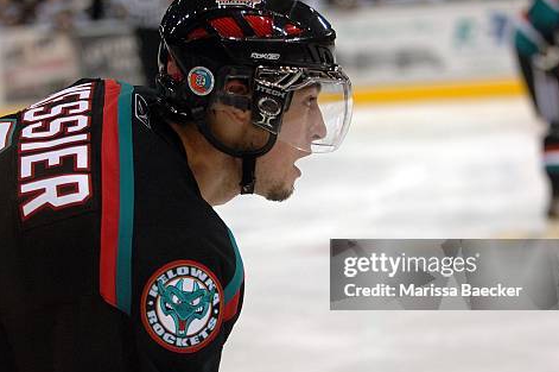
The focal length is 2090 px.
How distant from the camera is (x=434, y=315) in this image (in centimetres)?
349

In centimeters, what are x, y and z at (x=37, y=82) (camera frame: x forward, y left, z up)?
(1528, 177, 76)

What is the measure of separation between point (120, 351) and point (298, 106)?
1.68 feet

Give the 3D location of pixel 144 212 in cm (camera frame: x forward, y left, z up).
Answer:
(217, 14, -3)

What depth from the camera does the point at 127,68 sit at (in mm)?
15385

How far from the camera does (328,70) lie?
2545mm

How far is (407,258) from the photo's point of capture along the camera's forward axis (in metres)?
3.14

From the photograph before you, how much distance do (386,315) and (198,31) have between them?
4.14 feet

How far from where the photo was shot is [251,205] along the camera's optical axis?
9.50 m

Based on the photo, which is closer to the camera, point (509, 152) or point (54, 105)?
point (54, 105)

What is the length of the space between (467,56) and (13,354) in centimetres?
1308

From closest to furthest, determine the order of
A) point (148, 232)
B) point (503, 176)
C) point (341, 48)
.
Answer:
1. point (148, 232)
2. point (503, 176)
3. point (341, 48)

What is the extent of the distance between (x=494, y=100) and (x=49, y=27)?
333 centimetres

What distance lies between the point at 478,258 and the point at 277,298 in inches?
108

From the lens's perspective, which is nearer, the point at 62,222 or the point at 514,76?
the point at 62,222

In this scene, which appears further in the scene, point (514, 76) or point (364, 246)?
point (514, 76)

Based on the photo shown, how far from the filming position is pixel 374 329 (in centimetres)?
425

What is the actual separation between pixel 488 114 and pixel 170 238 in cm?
1210

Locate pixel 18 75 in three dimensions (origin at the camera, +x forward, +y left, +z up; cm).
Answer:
(1525, 191, 81)

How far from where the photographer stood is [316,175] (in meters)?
11.0

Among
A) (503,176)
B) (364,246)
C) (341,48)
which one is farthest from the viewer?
(341,48)

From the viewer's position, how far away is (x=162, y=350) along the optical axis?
216cm

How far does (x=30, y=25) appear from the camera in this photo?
16183mm
